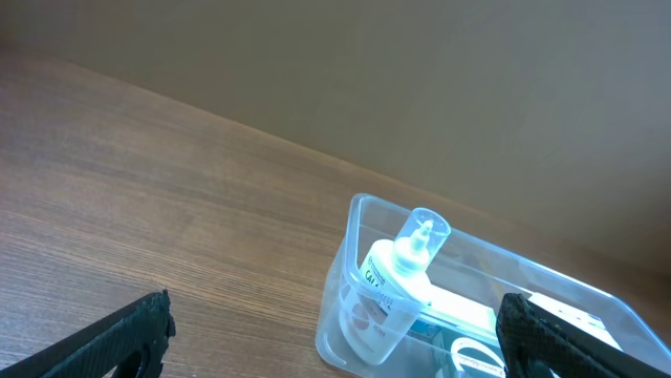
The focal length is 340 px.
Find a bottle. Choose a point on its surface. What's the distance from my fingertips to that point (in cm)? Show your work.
Where the fingertips would meet: pixel (333, 310), depth ~ 9.5 cm
Bottle: pixel (375, 319), depth ~ 23.5 cm
Ahead = object depth - fingertip depth = 23.5 - 9.5 = 14.0 cm
Right of the fingertips ~ 2.8 cm
Down from the fingertips ~ 5.6 cm
Distance = sqrt(ahead**2 + right**2 + down**2) = sqrt(14.0**2 + 2.8**2 + 5.6**2) = 15.3 cm
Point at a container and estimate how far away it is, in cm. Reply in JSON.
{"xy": [476, 271], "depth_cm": 36.3}
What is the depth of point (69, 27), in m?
0.508
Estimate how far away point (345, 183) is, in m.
0.563
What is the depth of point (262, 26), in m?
0.515
